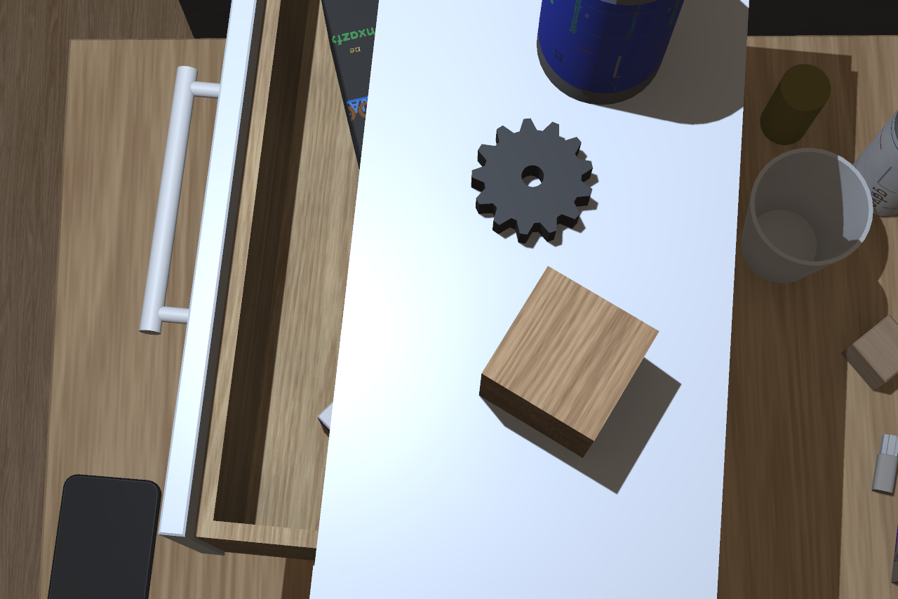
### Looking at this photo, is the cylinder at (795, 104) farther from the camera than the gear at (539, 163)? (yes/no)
Yes.

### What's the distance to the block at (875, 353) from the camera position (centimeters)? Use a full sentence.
The distance between the camera and the block at (875, 353) comes out to 110.7 cm.

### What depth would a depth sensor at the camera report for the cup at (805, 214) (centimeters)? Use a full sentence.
From where the picture was taken, the cup at (805, 214) is about 115.8 cm away.

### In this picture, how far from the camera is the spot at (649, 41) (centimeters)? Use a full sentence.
The spot at (649, 41) lies at roughly 64.3 cm from the camera.

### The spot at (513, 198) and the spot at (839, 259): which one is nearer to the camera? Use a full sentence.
Looking at the spot at (513, 198) and the spot at (839, 259), the camera sits closer to the spot at (513, 198).

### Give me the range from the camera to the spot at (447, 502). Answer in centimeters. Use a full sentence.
Relative to the camera, the spot at (447, 502) sits at a depth of 66.5 cm.

